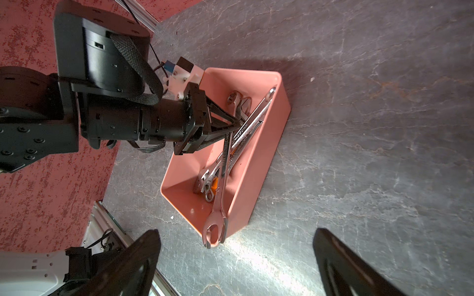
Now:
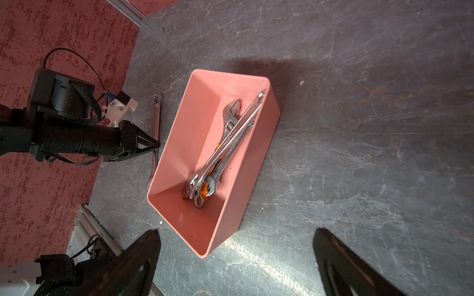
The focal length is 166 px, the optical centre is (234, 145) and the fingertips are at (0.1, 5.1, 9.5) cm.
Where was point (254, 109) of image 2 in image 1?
[265, 104]
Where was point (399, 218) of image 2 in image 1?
[414, 212]
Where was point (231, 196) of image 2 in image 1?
[240, 191]
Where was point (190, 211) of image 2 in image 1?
[201, 206]
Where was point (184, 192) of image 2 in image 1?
[195, 187]
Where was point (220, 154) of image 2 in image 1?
[231, 150]
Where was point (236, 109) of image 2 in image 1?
[246, 106]
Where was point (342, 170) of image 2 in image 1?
[354, 164]
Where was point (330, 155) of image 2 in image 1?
[341, 149]
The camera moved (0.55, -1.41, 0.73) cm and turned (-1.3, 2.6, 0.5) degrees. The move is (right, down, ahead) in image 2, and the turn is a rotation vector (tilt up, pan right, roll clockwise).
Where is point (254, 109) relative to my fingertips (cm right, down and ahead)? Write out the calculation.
Same point in image 1: (265, 104)
Lens distortion: small
Corrected for the turn = (265, 104) rotated by (1.3, -2.6, -0.5) degrees = (257, 100)
Shift in y = 100 - 109 = -9 px, too small to triangulate
Estimated depth ≈ 24.8 cm
Right of the camera ≈ 3.0 cm
Down from the camera ≈ -5.0 cm
From the fingertips = (right, down, depth) - fingertips = (3.0, -5.0, 24.8) - (0.1, 5.1, 9.5) = (2.9, -10.1, 15.3) cm
Between the fingers? no
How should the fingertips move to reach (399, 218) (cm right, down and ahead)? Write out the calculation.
Same point in image 1: (414, 212)
Lens distortion: small
Corrected for the turn = (414, 212) rotated by (1.3, -2.6, -0.5) degrees = (397, 203)
Shift in y = 203 - 218 = -15 px
Pixels from centre = 203 - 145 = 58 px
Depth = (focal length × move down - pixels from centre × move ahead) / shift = (166 × (-1.41) - 58 × 0.73) / (-15) = (-234.06 - 42.34) / (-15) = -276.4 / (-15) = 18.4 cm
Right of the camera ≈ 18.4 cm
Down from the camera ≈ 7.6 cm
From the fingertips = (right, down, depth) - fingertips = (18.4, 7.6, 18.4) - (0.1, 5.1, 9.5) = (18.3, 2.5, 8.9) cm
Between the fingers? no
